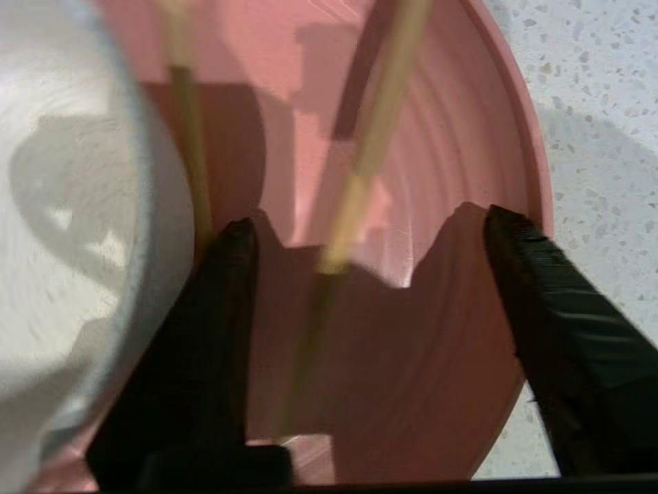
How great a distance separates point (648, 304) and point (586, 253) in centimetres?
2.6

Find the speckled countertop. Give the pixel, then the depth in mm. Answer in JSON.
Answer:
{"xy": [650, 137], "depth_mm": 138}

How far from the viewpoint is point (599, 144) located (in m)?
0.137

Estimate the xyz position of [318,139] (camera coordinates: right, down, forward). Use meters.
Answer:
(-0.004, -0.032, 0.135)

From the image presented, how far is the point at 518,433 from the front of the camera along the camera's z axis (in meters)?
0.135

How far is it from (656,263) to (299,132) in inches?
4.63

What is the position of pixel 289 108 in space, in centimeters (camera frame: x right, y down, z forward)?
(-1.2, -4.1, 13.4)

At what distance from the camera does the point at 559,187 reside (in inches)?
5.39

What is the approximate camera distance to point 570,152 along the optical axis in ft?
0.450

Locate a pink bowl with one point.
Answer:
(444, 171)

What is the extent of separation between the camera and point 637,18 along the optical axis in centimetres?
13.9

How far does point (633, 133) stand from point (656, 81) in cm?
1.8

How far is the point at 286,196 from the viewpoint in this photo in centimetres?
13.7

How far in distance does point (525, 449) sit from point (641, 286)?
2.44 inches

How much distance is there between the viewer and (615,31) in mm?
139

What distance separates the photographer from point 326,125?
135mm
